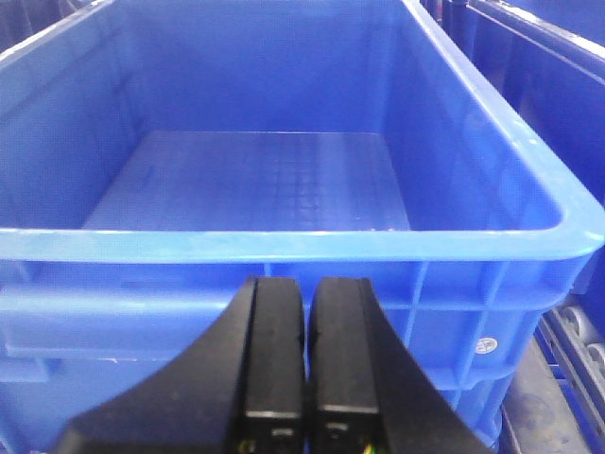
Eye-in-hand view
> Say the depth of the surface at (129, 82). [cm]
Around 51.5 centimeters
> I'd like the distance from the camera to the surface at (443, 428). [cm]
Around 7.0 centimeters
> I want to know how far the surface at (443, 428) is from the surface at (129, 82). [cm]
Around 51.6 centimeters
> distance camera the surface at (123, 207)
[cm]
Around 44.0 centimeters
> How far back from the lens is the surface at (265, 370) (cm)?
Around 8.6 centimeters
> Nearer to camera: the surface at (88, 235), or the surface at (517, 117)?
The surface at (88, 235)
